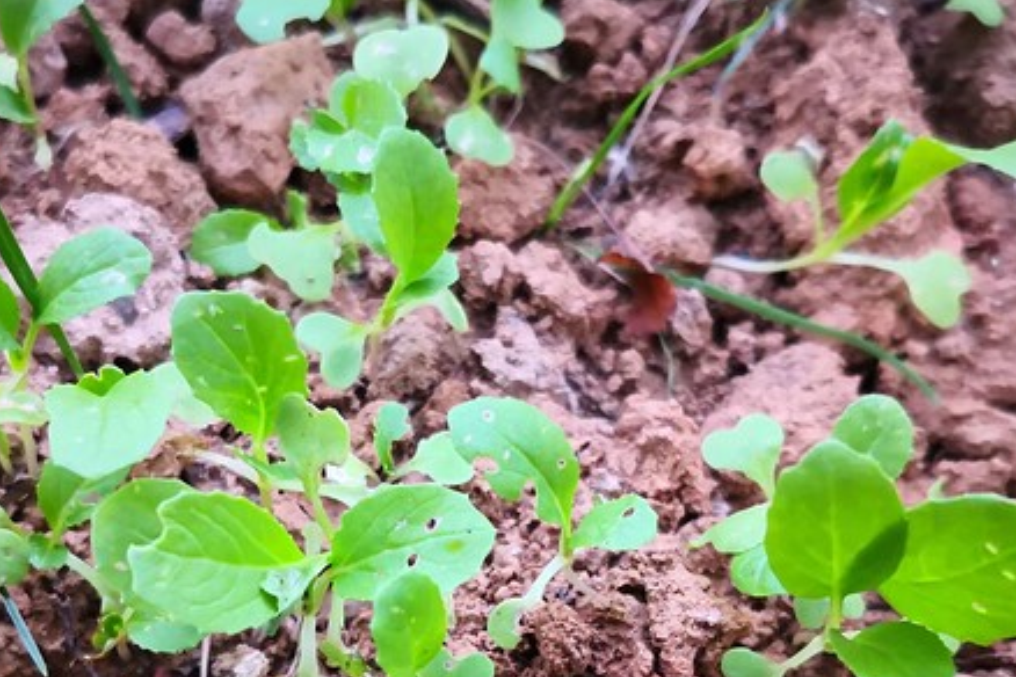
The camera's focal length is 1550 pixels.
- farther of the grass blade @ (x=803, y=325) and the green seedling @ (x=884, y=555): the grass blade
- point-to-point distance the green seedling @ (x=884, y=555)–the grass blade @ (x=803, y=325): 4.1 inches
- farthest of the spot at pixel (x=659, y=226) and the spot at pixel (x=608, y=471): the spot at pixel (x=659, y=226)
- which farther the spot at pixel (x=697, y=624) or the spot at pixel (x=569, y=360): the spot at pixel (x=569, y=360)
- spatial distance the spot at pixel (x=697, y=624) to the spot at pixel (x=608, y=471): 1.6 inches
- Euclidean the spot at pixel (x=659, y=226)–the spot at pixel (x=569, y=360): 1.8 inches
